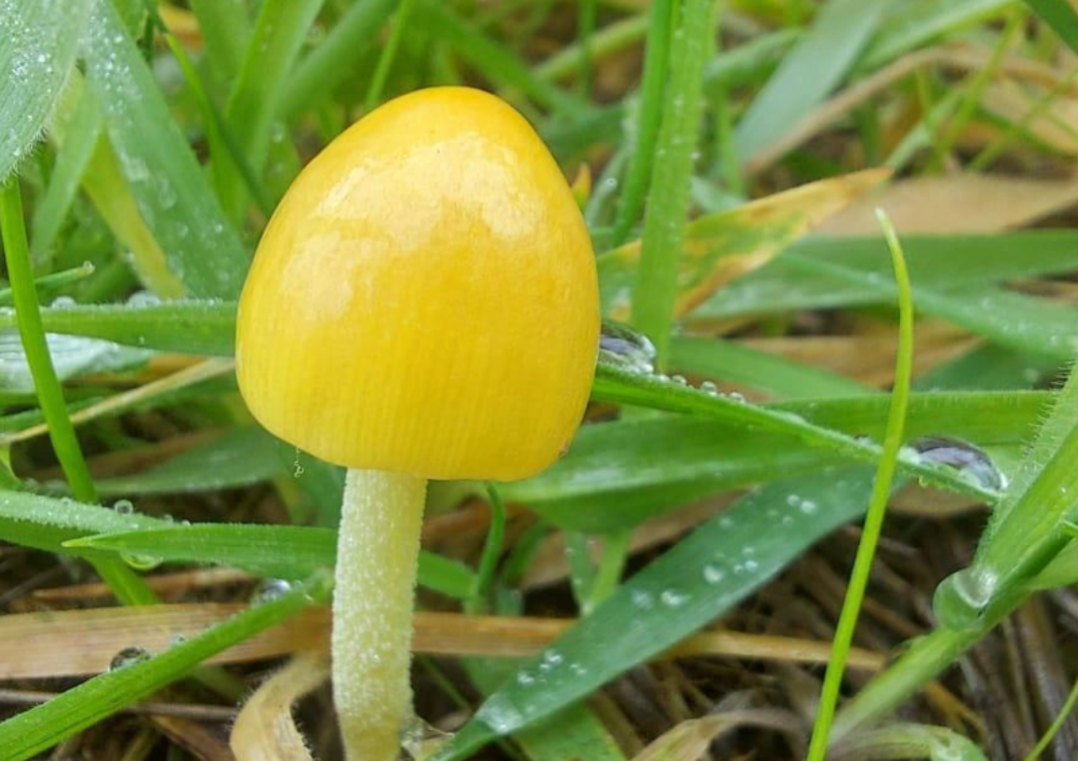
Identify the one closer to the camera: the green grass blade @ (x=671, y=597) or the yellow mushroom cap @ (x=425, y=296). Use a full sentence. Between the green grass blade @ (x=671, y=597) and the yellow mushroom cap @ (x=425, y=296), the lens is nearest to the yellow mushroom cap.
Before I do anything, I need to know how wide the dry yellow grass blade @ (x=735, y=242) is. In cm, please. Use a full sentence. The breadth of the dry yellow grass blade @ (x=735, y=242) is about 0.4cm.
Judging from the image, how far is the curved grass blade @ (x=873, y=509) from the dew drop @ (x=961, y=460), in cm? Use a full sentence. Between the curved grass blade @ (x=873, y=509) and the dew drop @ (x=961, y=460), the distance is 1.4cm.
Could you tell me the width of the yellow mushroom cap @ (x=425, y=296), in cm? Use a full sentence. The physical width of the yellow mushroom cap @ (x=425, y=296) comes out to 1.8cm.
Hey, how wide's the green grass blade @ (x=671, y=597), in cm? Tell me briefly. The green grass blade @ (x=671, y=597) has a width of 0.5cm.
